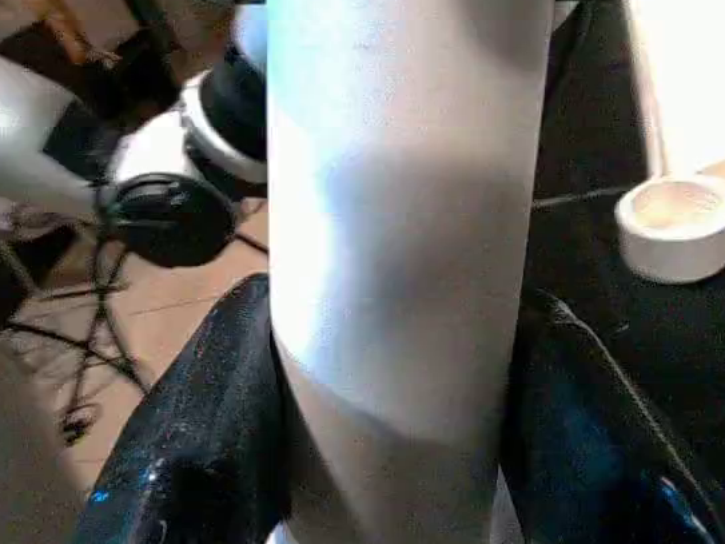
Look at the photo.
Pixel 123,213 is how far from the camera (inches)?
10.8 inches.

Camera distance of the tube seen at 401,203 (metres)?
Maybe 0.071 metres.

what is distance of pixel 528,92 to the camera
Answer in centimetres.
Approximately 7.3 centimetres.

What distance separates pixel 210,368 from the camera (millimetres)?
About 71 millimetres from the camera.

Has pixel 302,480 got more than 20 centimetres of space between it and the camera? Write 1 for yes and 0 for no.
0

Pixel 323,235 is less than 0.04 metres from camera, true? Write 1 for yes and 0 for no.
0

